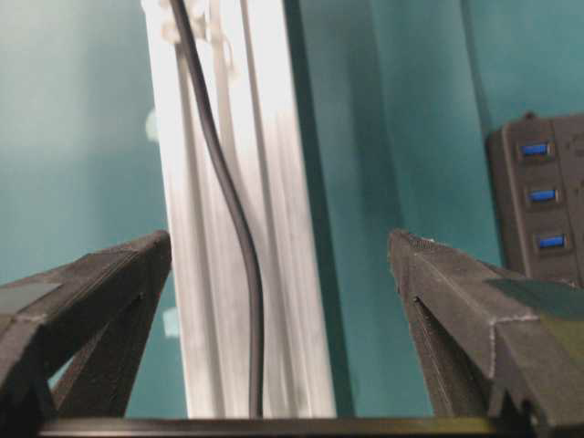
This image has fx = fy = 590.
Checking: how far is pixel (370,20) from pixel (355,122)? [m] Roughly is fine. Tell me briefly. Straight line: 0.05 meters.
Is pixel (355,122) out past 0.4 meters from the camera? Nope
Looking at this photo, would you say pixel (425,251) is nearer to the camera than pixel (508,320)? Nope
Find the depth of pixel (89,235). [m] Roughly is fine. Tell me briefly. Around 0.27 meters.
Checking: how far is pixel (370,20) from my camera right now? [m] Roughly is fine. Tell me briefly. Depth: 0.29 meters.
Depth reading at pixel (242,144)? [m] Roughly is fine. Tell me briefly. 0.26 meters or so.
